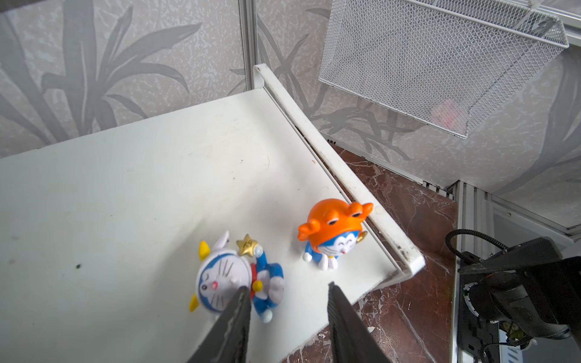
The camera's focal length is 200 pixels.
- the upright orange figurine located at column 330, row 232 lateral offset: right 2 centimetres
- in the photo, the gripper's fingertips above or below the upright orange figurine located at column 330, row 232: below
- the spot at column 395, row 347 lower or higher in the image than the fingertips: lower
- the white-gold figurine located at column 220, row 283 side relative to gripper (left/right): left
